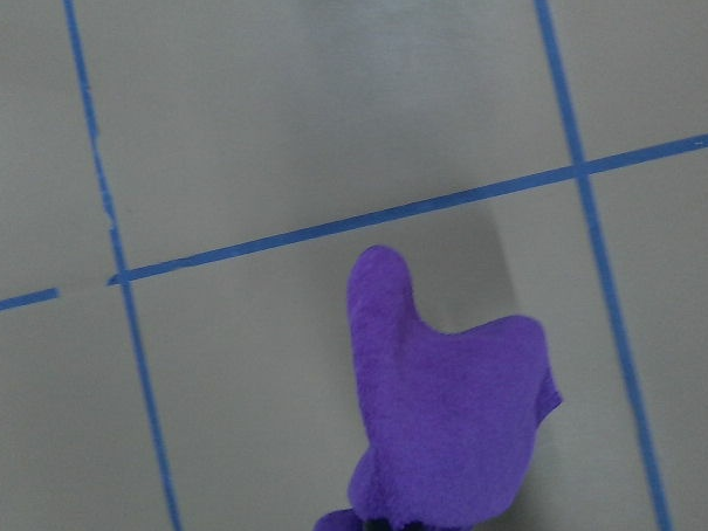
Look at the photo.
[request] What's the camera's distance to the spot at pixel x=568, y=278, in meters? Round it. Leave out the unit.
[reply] 0.42
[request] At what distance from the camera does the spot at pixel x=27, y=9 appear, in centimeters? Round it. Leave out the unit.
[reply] 52
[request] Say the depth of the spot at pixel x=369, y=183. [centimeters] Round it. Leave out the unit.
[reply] 45
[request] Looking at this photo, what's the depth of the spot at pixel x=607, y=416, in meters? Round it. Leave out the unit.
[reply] 0.42
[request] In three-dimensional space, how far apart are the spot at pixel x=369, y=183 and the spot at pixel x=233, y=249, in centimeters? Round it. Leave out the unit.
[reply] 14
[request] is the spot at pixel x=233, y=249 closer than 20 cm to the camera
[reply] no
